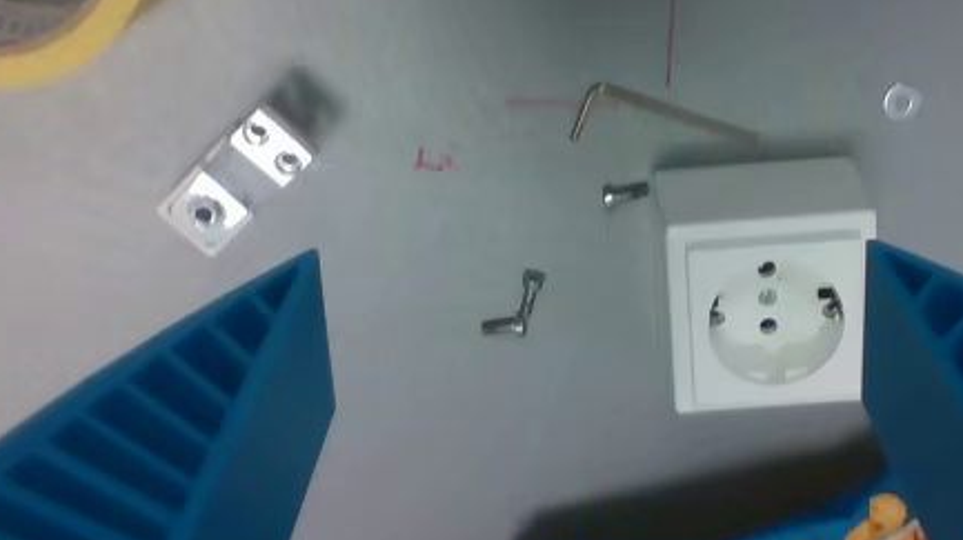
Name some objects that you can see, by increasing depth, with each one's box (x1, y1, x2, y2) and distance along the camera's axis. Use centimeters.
- metal bracket: [158, 104, 314, 256]; 40.0 cm
- white power socket: [654, 158, 876, 413]; 40.5 cm
- small metal screw: [603, 182, 649, 209]; 43.7 cm

